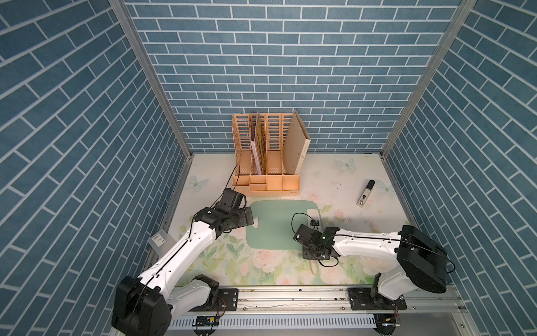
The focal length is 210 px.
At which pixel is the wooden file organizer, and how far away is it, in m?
(259, 156), 0.952 m
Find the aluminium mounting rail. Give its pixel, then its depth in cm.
(322, 310), 74.2 cm
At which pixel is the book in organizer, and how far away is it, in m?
(258, 146), 0.911 m
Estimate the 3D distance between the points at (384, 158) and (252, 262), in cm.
98.8
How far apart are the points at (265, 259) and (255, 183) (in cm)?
36.0
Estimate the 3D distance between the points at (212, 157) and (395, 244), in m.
1.035
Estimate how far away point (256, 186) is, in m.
1.015
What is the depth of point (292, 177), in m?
1.017
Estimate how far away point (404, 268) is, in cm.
45.3
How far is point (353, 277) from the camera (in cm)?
80.7
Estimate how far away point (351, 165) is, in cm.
118.6
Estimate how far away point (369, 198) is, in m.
1.043
